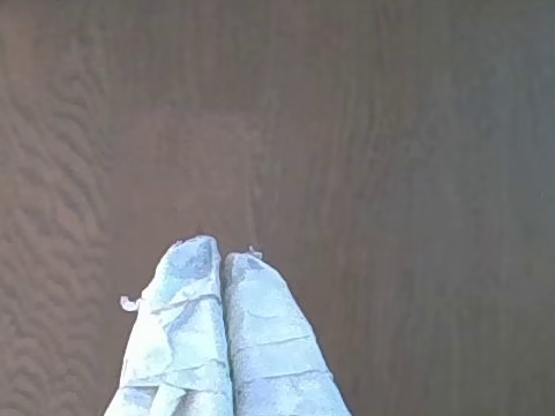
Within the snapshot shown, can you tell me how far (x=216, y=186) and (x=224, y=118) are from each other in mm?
65

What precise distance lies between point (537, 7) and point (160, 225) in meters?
0.41

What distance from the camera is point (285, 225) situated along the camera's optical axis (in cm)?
68.4

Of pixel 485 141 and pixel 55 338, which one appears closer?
pixel 55 338

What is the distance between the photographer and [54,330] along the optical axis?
0.63 m

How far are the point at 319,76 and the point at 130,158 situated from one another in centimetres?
18.9

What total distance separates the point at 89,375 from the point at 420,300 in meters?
0.30

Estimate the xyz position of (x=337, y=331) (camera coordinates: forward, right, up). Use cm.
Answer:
(66.7, 5.0, -10.9)

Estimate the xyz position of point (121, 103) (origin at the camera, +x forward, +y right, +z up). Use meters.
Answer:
(0.689, -0.145, 0.097)

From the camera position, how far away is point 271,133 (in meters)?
0.70

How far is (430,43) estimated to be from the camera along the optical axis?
0.75m

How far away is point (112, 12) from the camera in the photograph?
71.1 centimetres

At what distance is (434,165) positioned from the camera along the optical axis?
71.9 cm

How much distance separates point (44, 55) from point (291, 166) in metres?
0.25

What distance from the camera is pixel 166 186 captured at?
2.220 ft

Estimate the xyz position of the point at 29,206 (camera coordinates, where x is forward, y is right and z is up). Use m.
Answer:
(0.651, -0.223, 0.003)

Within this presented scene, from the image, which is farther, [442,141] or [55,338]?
[442,141]

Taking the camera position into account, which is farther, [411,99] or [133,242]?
[411,99]

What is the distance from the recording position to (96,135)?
0.68 m

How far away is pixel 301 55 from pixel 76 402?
37.8 centimetres

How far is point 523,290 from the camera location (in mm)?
701
